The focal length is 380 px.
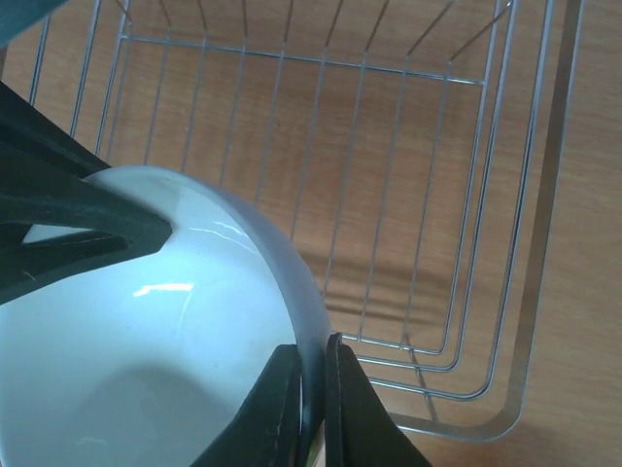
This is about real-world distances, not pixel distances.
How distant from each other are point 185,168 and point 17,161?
225mm

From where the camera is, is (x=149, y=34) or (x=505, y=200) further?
(x=149, y=34)

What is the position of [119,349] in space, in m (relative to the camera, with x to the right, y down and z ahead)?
(-0.074, 0.047, 0.148)

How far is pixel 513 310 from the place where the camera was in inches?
11.22

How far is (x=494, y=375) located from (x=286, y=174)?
0.22 meters

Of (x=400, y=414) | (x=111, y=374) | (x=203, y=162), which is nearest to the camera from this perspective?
(x=111, y=374)

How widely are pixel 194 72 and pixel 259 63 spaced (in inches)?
2.18

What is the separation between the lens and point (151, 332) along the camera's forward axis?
154 millimetres

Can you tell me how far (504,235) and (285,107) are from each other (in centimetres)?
19.8

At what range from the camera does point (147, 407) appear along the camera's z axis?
0.14m

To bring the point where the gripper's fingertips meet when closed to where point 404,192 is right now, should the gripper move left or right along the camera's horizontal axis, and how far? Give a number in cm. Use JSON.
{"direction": "right", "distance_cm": 7.4}

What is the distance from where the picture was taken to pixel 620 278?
11.00 inches

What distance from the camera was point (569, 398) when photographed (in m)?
0.28

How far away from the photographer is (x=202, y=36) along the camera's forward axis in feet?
1.04

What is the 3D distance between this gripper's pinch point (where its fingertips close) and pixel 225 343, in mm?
65

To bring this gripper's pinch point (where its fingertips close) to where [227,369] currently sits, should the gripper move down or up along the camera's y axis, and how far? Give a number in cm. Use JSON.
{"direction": "down", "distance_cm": 2.0}

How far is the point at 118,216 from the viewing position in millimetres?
120

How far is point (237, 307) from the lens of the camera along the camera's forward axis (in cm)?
14.9

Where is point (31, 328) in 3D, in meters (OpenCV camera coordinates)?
(-0.098, 0.034, 0.133)

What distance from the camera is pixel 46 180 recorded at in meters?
0.10

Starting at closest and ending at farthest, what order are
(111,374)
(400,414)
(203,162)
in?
(111,374)
(400,414)
(203,162)

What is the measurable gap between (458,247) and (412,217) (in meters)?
0.04

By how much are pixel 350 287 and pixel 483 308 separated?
10.1 centimetres

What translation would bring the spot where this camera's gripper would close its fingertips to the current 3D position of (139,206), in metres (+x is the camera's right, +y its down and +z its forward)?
(-0.059, -0.042, 0.037)

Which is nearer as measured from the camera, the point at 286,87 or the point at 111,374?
the point at 111,374

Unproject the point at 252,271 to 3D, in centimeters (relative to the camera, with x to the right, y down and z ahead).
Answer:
(-2.1, 1.5, 14.4)
